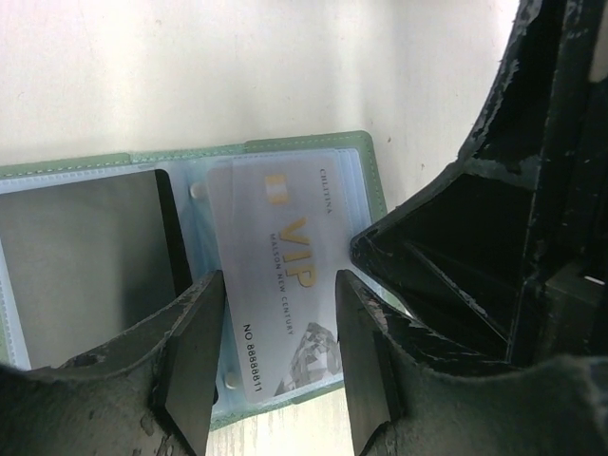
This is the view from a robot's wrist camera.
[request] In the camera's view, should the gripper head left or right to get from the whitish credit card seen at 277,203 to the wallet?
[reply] Left.
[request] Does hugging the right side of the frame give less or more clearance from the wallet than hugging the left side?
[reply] More.
